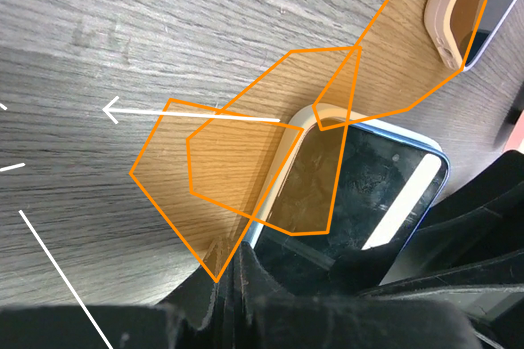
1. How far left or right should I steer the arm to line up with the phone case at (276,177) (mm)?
right 18
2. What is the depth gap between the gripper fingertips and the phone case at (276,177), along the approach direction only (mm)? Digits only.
15
